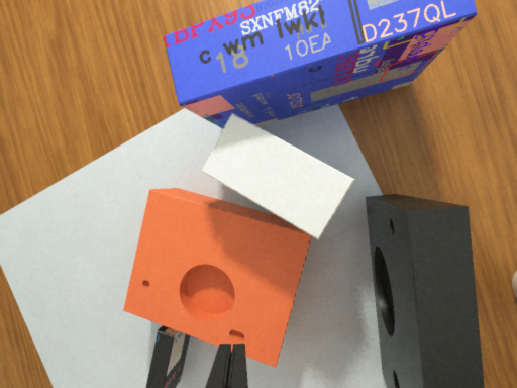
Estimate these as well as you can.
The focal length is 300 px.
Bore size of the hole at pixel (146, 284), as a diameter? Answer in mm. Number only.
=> 6
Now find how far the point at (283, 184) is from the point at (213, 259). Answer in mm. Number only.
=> 79
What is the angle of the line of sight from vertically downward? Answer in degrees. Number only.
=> 11
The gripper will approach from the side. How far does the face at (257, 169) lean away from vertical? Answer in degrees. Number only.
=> 90
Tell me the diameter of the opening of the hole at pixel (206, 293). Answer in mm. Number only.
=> 39
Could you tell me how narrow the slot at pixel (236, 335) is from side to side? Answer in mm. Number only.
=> 5
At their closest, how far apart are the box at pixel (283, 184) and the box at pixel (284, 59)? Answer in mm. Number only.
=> 6
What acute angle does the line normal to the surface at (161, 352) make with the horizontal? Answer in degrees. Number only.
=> 90
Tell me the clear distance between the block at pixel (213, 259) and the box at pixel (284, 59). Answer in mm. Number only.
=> 53
